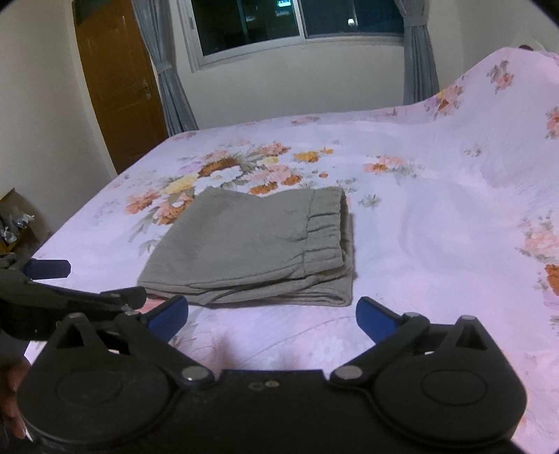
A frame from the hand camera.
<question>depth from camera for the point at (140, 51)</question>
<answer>About 1.61 meters from the camera.</answer>
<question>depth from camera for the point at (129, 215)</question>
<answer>About 0.62 meters from the camera.</answer>
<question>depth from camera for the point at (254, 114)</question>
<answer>About 1.88 meters from the camera.</answer>
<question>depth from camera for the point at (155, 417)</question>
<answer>About 0.04 meters from the camera.</answer>
